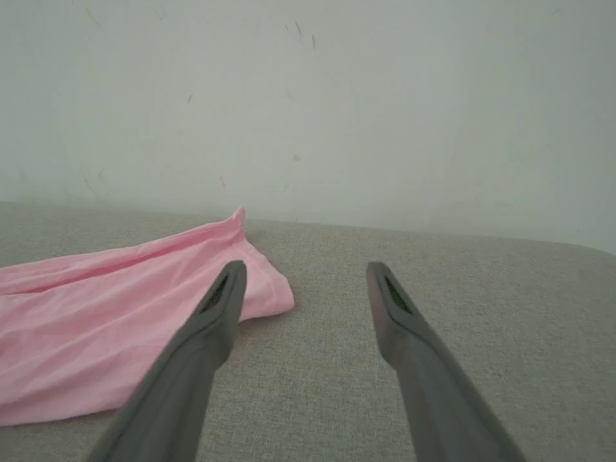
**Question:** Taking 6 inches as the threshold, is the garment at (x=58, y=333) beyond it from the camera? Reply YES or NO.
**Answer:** YES.

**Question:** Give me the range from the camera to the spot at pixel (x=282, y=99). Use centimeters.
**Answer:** 43.6 centimeters.

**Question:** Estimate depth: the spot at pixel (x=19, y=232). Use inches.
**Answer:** 14.5 inches.

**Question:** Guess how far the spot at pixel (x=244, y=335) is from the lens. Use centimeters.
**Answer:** 23.8 centimeters.

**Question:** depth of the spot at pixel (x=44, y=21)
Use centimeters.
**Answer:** 42.3 centimeters.

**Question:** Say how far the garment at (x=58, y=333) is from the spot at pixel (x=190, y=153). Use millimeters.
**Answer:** 353 millimeters.

